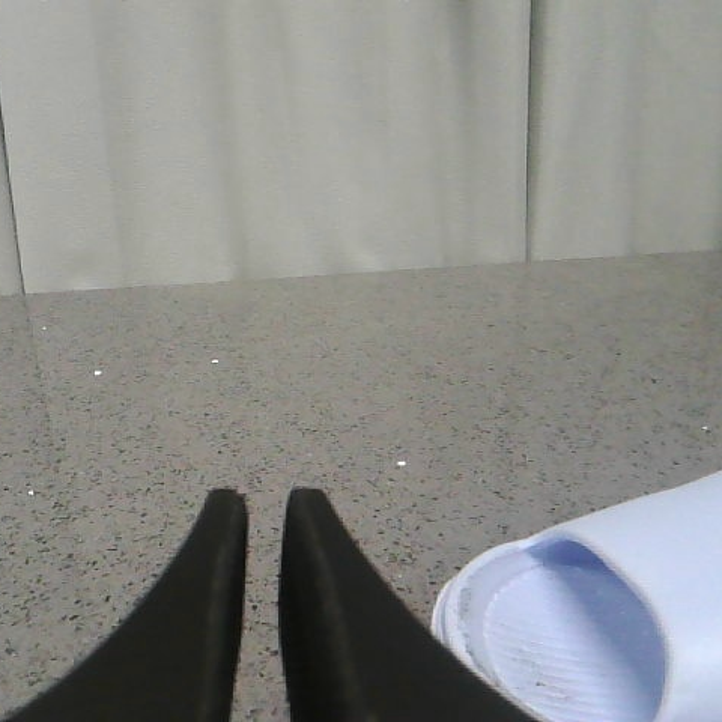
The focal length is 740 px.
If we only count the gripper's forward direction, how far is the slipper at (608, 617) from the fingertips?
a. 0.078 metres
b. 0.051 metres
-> a
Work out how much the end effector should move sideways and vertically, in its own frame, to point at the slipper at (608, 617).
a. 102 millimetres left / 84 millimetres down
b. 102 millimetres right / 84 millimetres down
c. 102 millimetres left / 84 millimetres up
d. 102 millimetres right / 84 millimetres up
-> b
